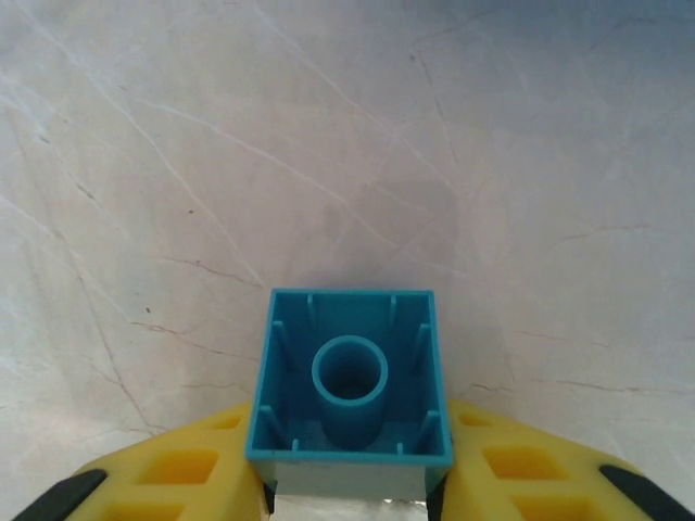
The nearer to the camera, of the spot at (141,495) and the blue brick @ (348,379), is the spot at (141,495).
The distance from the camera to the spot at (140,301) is 0.098 m.
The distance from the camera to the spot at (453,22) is 0.087 m.
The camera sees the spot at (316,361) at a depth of 0.074 m.
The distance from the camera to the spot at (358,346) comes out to 0.076 m.
